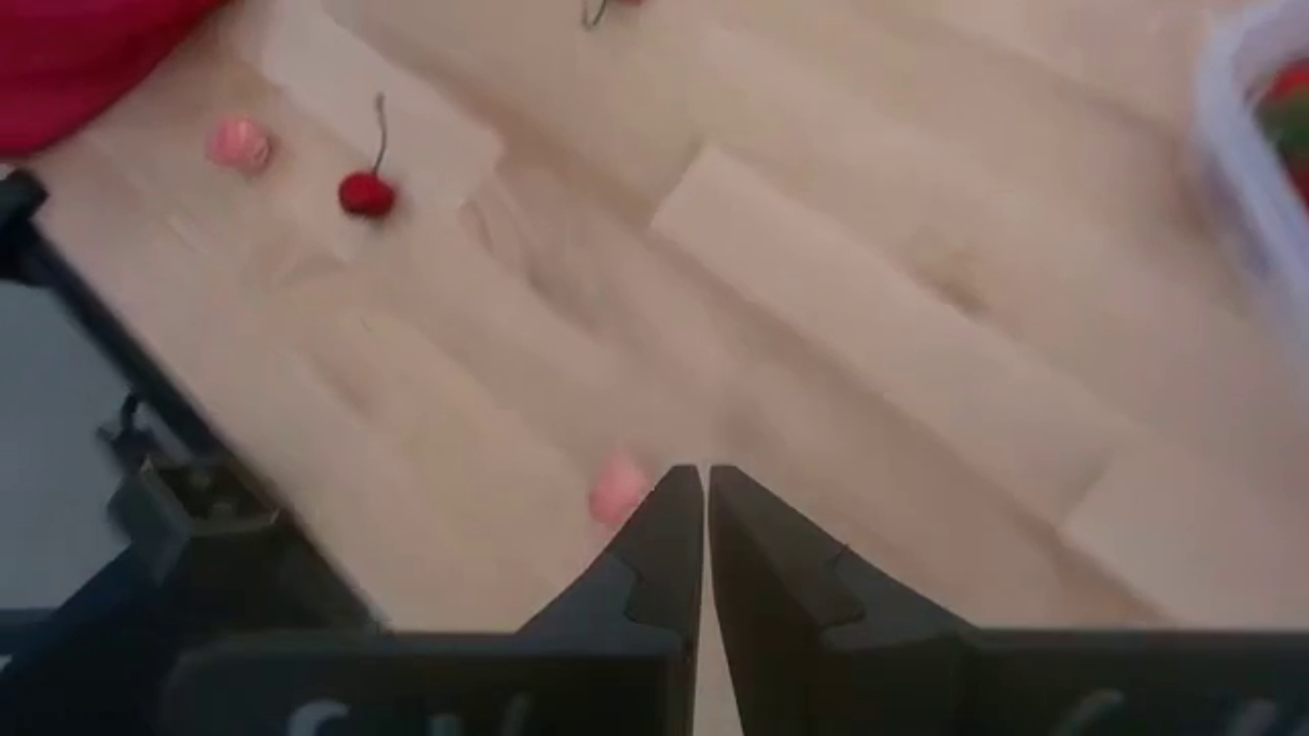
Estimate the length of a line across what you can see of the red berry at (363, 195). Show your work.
True size ~ 2.5 cm
Opposite edges: (338, 195), (395, 195)
Apparent size = 395 - 338 = 57 px
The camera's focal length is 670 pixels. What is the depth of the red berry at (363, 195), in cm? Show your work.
Depth = focal length * true size / apparent size = 670 * 2.5 / 57 = 29.4 cm
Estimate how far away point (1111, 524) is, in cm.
21.7
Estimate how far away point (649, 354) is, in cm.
26.9
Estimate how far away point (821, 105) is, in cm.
26.7
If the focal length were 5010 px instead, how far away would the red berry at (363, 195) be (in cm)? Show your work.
Depth = focal length * true size / apparent size = 5010 * 2.5 / 57 = 219.7 cm
